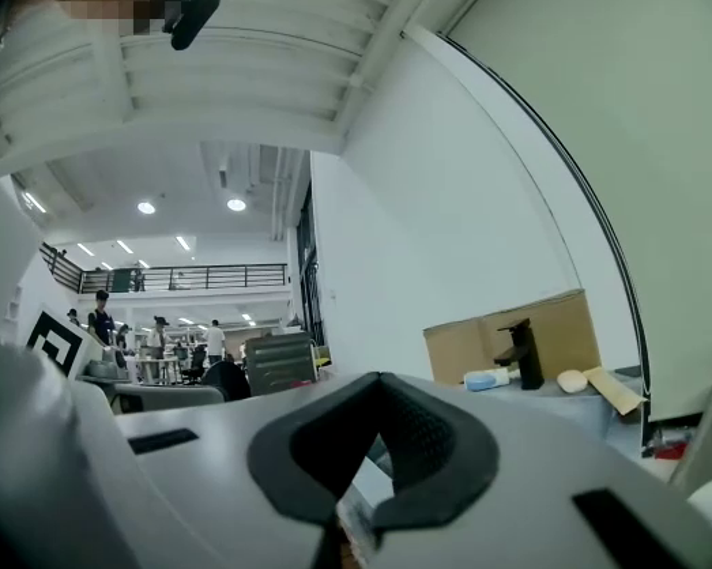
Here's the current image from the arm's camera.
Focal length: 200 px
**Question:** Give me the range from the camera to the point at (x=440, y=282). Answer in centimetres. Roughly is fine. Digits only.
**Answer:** 77

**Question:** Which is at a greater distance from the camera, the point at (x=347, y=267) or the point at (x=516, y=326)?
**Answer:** point at (x=347, y=267)

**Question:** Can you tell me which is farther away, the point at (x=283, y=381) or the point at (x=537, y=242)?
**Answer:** point at (x=283, y=381)

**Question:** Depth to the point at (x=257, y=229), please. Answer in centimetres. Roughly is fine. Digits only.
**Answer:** 607

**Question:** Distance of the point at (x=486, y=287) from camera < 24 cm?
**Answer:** No

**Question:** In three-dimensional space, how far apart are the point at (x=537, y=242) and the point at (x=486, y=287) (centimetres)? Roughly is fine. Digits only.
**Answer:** 21

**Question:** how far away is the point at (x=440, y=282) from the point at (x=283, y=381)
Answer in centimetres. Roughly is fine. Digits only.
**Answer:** 129

